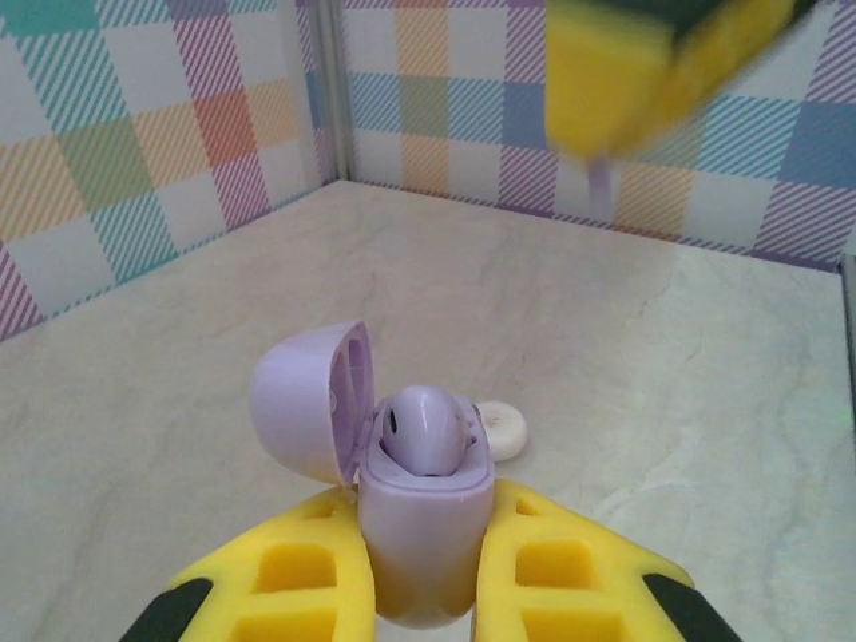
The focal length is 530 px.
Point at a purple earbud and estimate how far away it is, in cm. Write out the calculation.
Pixel: (425, 438)
Endpoints: (425, 387), (425, 475)
Span in pixels = 475 - 387 = 88 px
Physical span ~ 1.2 cm
Depth = focal length * physical span / span in pixels = 530 * 1.2 / 88 = 7.2 cm
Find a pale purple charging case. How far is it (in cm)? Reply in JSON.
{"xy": [316, 415], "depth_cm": 6.9}
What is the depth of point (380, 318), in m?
0.528
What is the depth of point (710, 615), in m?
0.054
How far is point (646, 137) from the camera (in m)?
0.156
